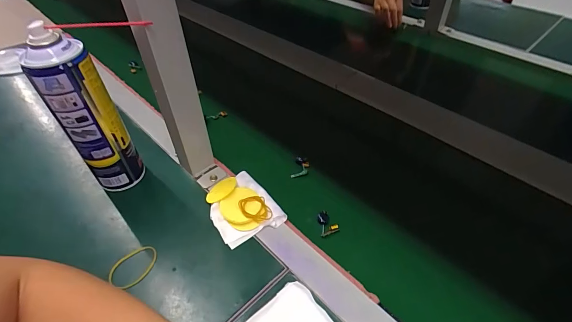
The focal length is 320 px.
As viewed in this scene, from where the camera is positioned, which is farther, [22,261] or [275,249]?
[275,249]

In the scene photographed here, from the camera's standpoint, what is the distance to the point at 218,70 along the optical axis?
1.240 metres

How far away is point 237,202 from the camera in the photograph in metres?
0.429

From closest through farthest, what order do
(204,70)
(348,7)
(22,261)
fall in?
(22,261), (348,7), (204,70)

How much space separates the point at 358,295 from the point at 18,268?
329 mm

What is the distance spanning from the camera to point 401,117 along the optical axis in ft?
1.967

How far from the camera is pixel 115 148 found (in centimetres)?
42.5

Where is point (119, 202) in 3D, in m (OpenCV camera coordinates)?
(-0.243, 0.061, 0.464)

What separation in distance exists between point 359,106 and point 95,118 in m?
0.976

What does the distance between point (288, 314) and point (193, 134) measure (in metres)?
0.295

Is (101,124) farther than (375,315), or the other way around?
(101,124)

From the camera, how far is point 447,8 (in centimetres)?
82.1

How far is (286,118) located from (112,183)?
3.073 feet

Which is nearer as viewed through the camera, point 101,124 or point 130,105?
point 101,124

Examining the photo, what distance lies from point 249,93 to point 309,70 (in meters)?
0.579

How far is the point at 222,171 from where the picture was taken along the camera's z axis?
494 mm

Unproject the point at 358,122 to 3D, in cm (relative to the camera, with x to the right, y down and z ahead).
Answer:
(29.2, -15.6, 127.2)

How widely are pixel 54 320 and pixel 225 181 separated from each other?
252 mm

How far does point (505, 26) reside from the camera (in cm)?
97.4

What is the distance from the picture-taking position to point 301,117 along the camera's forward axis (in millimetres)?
1301

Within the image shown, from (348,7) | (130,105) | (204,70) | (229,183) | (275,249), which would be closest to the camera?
(275,249)

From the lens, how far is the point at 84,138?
39.7 centimetres

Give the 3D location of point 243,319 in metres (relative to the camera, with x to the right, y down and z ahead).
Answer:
(-0.044, 0.165, 0.331)
